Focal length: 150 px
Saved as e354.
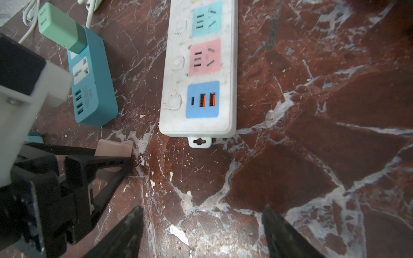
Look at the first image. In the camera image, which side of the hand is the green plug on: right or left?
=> left
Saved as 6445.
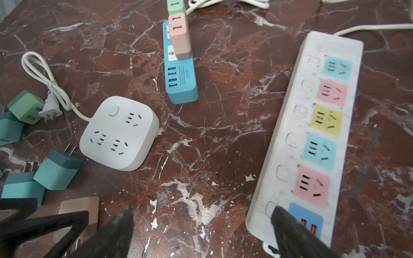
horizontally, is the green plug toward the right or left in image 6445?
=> left
